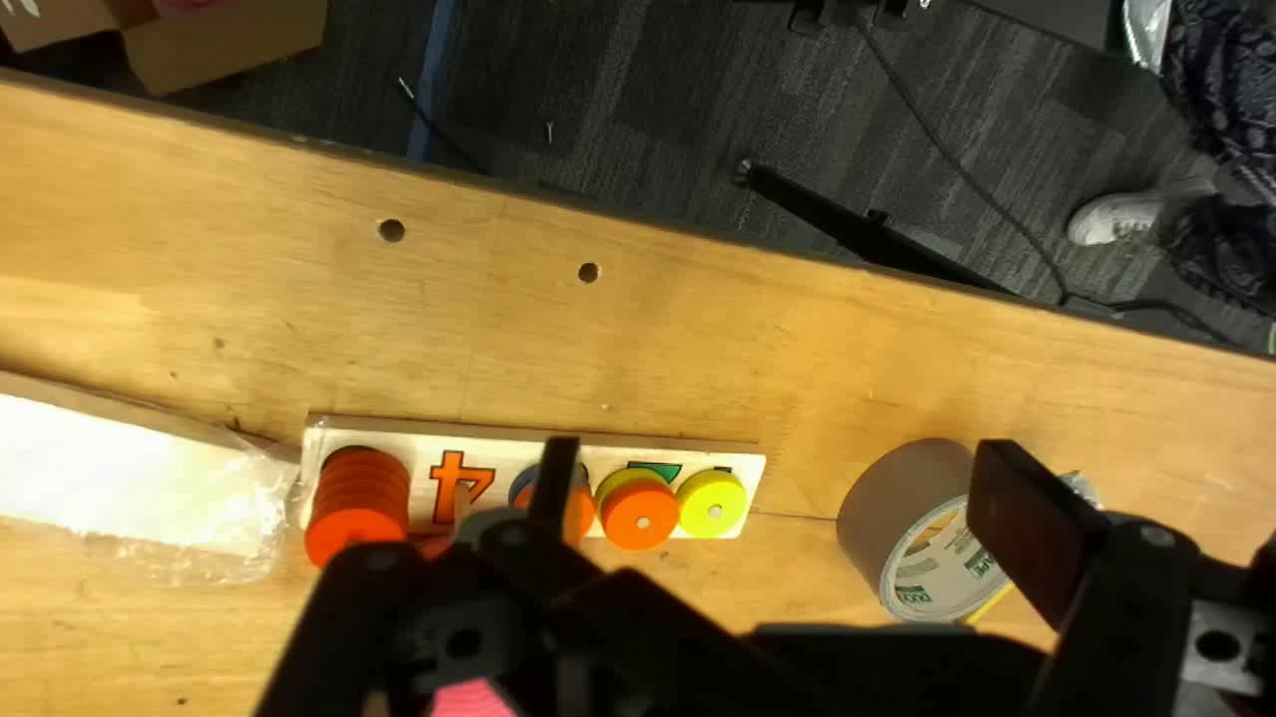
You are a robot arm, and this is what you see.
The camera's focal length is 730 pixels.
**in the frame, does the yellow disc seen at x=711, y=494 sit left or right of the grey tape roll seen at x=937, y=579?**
left

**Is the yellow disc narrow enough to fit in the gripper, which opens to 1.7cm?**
no

